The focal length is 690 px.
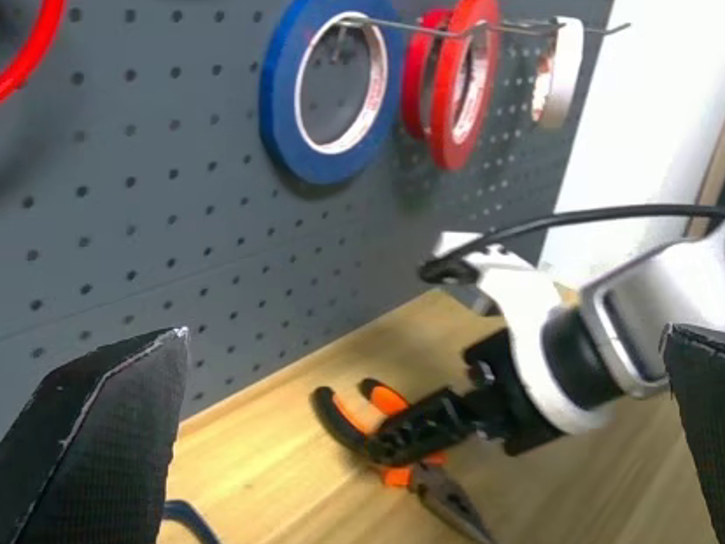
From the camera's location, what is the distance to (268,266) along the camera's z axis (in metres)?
0.429

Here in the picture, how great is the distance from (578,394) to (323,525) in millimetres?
150

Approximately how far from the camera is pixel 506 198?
0.675 meters

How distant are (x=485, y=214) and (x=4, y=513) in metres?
0.614

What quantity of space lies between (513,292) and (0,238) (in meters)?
0.237

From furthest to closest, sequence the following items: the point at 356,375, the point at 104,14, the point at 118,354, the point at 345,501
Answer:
1. the point at 356,375
2. the point at 345,501
3. the point at 104,14
4. the point at 118,354

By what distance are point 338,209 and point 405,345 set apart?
0.414ft

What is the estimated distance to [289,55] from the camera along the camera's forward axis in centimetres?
34.8

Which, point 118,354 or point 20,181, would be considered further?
point 20,181

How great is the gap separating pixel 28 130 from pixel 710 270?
28.6 cm

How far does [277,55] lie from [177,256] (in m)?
0.115

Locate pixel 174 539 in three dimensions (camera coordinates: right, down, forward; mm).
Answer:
(-95, 135, 340)

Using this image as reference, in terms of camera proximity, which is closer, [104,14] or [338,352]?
[104,14]

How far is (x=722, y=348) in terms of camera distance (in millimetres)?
91

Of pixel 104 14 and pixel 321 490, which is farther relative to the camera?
pixel 321 490

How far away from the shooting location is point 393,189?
19.85 inches

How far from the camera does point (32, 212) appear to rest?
28.6 centimetres

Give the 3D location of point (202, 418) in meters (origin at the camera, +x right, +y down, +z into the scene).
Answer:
(-0.099, 0.091, 0.422)

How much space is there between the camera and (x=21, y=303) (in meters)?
0.300

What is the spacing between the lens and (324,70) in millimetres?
390

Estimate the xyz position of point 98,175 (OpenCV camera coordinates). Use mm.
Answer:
(-117, -43, 304)

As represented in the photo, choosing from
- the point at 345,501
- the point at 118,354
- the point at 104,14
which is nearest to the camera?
the point at 118,354

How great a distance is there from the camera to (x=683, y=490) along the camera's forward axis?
42.9 centimetres
